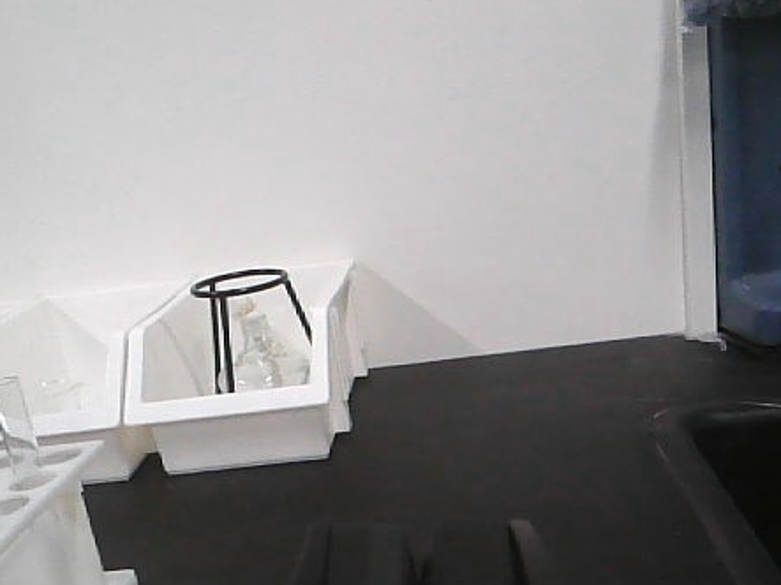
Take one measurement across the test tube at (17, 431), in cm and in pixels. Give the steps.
Actual size ~ 5.4 cm
Edge pixels: (1, 377), (29, 472)
Apparent size = sqrt((29 - 1)**2 + (472 - 377)**2) = 99 px
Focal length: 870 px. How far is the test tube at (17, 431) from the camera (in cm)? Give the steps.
Depth = focal length * actual size / apparent size = 870 * 5.4 / 99 = 47.5 cm
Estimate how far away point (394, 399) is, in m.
0.78
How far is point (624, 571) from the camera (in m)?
0.47
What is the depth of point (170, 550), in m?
0.56
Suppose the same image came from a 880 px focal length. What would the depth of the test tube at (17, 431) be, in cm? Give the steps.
Depth = focal length * actual size / apparent size = 880 * 5.4 / 99 = 48.0 cm
